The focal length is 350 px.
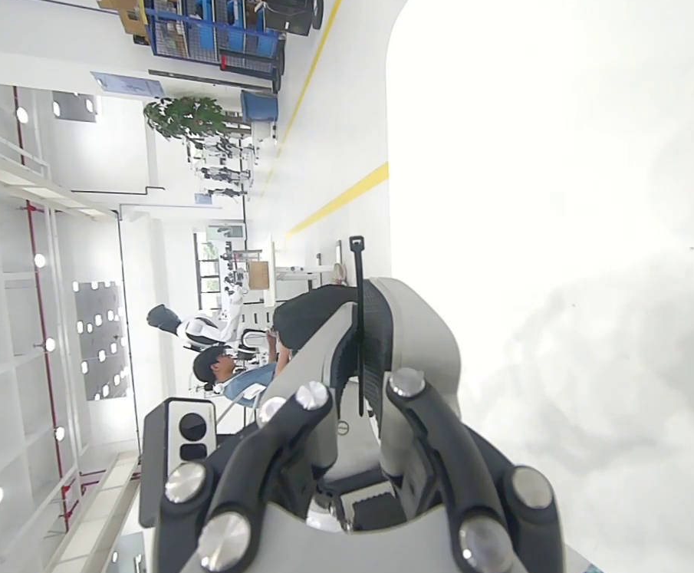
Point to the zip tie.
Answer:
(359,271)

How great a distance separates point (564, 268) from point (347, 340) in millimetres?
218

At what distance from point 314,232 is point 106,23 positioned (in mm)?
3626

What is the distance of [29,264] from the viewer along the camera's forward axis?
582.4 centimetres

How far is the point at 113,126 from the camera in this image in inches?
244.90

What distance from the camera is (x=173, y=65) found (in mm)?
4583

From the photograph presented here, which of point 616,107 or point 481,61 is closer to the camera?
point 616,107

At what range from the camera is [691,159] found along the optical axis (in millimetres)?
182

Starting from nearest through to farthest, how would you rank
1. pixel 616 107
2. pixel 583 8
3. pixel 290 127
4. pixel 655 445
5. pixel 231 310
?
pixel 655 445, pixel 616 107, pixel 583 8, pixel 231 310, pixel 290 127

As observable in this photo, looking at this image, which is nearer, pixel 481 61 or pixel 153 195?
pixel 481 61

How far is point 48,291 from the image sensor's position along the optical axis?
19.771 ft

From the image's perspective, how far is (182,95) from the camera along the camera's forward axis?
16.655ft

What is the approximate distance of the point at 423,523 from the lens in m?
0.062

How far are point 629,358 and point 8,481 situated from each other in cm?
718.8

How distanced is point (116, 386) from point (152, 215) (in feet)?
10.613

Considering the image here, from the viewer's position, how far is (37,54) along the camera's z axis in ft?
13.465

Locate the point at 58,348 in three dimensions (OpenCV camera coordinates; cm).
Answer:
(-495.8, 109.7, 603.6)

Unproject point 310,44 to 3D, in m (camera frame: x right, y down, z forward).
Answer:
(-0.361, -2.420, 3.570)
